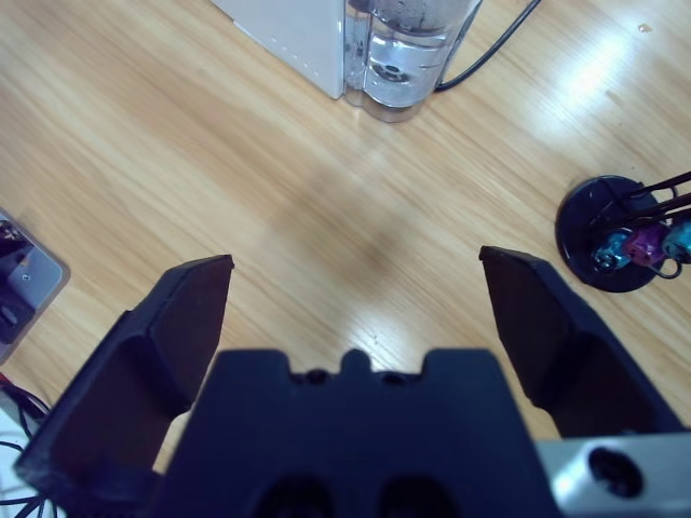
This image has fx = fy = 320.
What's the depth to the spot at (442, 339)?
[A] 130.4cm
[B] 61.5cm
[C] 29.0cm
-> [C] 29.0cm
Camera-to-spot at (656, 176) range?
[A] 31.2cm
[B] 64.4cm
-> [A] 31.2cm
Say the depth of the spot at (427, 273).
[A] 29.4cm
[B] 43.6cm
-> [A] 29.4cm
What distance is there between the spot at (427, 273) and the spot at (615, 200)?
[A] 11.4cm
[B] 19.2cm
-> [B] 19.2cm
